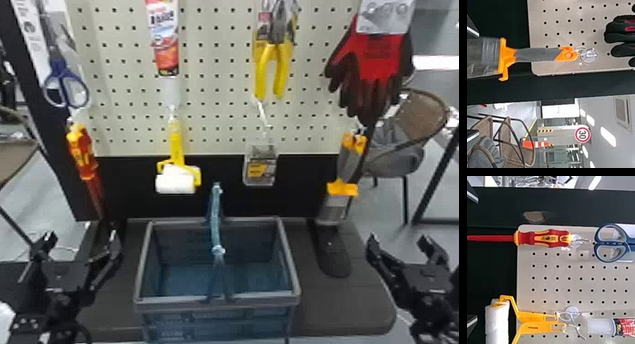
The distance between the lens and the spot at pixel column 510, row 32 is 39.3 centimeters.
In the real scene, the spot at pixel column 535, row 55 and the spot at pixel column 468, row 100 are separated by 24.9 centimeters, point to point.
Relative to the camera, the spot at pixel column 621, row 61 sits at a depth of 36.4 centimeters.
The photo places the spot at pixel column 627, row 101 at a depth of 247.4 centimeters.
The direct distance between the spot at pixel column 549, row 73 and the spot at pixel column 599, row 65 works out to 11.8 centimeters.
The 3D distance between the spot at pixel column 621, row 61 and the spot at pixel column 627, row 101 comes to 239.0 centimeters.
